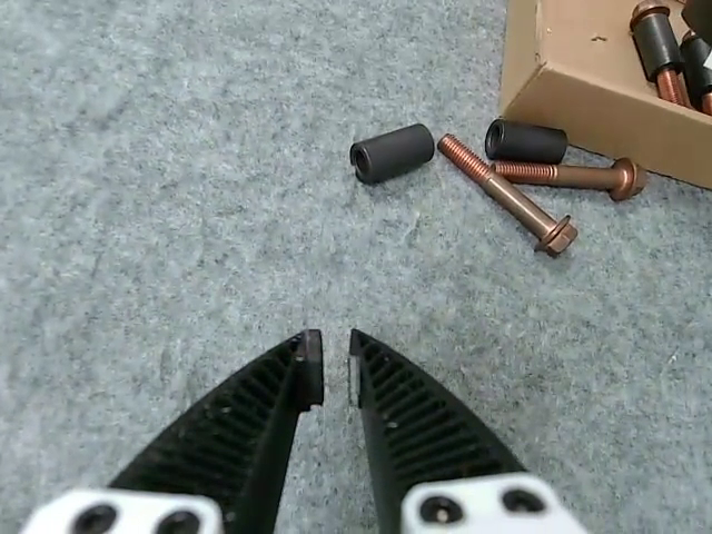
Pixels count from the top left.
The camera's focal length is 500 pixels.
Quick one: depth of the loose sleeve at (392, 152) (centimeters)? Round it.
about 22 cm
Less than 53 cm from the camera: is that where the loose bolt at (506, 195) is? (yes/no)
yes
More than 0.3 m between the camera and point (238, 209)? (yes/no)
no
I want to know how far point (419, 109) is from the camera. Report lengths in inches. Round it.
about 10 in
